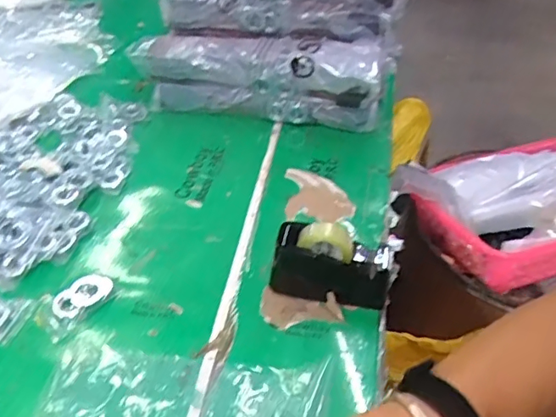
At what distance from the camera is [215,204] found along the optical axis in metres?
0.621

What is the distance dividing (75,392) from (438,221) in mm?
560

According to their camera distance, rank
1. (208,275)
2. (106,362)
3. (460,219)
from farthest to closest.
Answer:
1. (460,219)
2. (208,275)
3. (106,362)

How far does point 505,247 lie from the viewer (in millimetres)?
698

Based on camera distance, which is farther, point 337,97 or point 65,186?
point 337,97

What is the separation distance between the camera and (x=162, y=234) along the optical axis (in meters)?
0.586

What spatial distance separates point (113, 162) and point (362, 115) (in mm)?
319

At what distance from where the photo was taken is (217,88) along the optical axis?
706 millimetres

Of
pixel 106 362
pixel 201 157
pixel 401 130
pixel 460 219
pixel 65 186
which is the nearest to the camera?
pixel 106 362

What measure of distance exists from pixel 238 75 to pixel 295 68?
0.074 meters

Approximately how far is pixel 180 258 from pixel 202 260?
0.074ft

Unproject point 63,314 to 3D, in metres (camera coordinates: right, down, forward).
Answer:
(-0.202, 0.100, 0.502)

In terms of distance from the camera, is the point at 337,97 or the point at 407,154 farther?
the point at 407,154

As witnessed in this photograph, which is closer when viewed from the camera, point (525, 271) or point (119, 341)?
point (119, 341)

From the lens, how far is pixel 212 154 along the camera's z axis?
68.2 cm

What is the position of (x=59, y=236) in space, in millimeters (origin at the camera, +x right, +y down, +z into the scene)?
(-231, 29, 563)

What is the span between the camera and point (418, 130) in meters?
1.144

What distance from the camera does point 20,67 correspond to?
0.775 metres

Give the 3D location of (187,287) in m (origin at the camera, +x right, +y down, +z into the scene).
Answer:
(-0.091, 0.080, 0.535)

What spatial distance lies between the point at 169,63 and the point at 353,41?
235 millimetres

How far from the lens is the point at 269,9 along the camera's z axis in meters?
0.705

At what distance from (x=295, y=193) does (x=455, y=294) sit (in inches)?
12.40

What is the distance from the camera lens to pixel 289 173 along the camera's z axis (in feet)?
2.162
